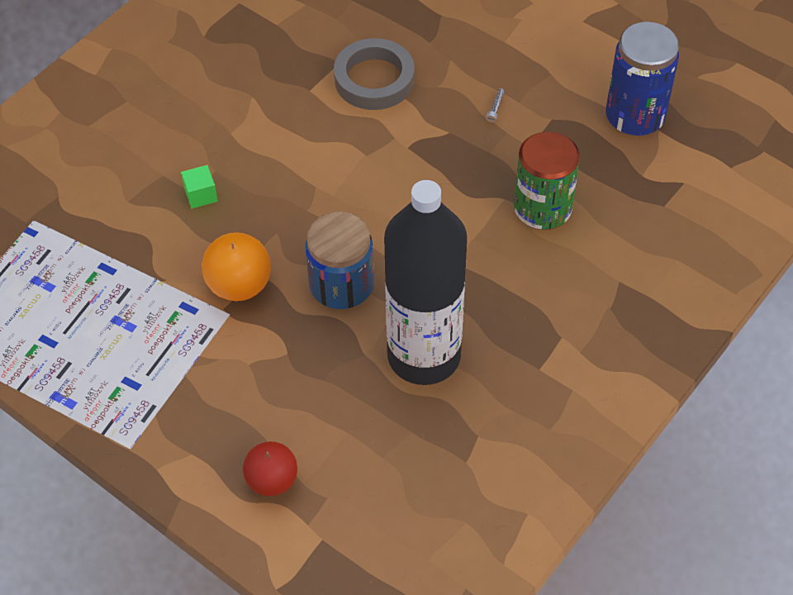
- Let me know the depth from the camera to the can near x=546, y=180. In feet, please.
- 5.7 feet
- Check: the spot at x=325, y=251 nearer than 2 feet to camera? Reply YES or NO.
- NO
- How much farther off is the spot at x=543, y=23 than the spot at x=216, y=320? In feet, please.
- 0.9 feet
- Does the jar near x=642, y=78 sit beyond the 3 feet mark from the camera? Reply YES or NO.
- YES
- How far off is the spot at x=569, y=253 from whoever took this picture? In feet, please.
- 5.9 feet
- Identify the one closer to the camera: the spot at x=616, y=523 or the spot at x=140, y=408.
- the spot at x=140, y=408
